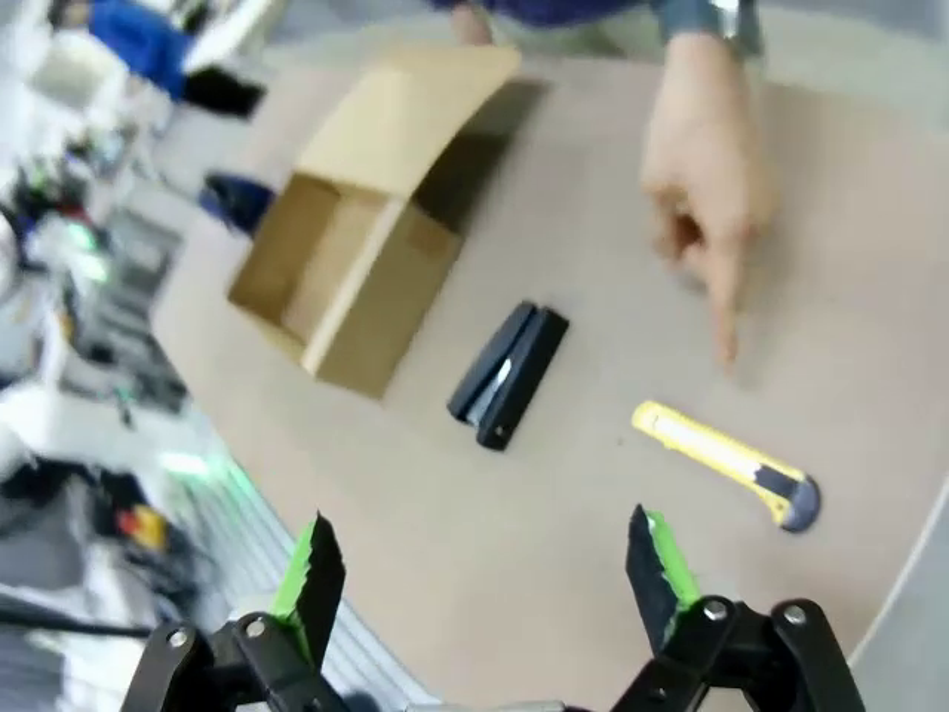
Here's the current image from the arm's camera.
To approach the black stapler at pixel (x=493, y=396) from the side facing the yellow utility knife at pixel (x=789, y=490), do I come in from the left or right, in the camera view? Right
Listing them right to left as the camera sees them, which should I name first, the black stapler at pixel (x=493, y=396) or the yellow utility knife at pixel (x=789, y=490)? The yellow utility knife
